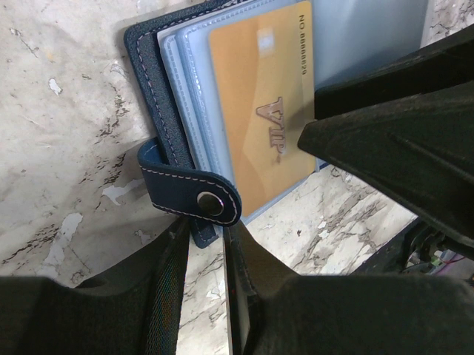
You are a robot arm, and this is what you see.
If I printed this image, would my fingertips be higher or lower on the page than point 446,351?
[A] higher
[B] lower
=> A
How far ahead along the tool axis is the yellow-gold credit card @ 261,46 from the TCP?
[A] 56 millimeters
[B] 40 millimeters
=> B
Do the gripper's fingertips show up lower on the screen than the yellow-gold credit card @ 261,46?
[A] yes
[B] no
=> A
